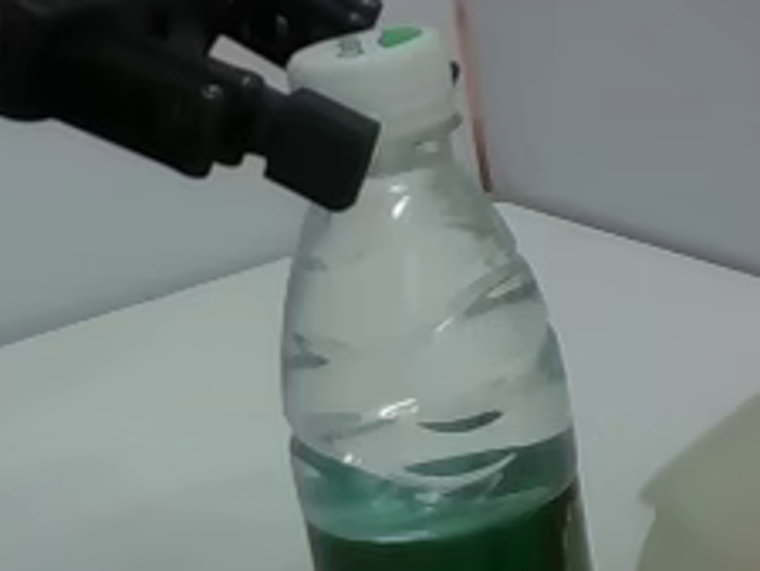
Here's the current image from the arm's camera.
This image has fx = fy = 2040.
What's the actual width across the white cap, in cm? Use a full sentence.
Side to side, the width of the white cap is about 1.9 centimetres.
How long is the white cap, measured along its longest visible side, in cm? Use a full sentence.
Along its longest axis, the white cap measures 2.6 centimetres.
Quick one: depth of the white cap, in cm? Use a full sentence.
The white cap has a depth from the camera of 39.2 centimetres.
